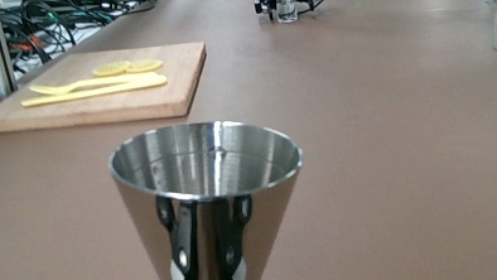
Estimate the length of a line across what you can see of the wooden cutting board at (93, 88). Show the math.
Actual span ≈ 24.5 cm
Edges: (7, 97), (197, 78)
Span in the image = √((197 − 7)² + (97 − 78)²) = 191 px
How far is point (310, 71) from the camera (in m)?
0.690
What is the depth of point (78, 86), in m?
0.621
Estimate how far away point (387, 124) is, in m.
0.487
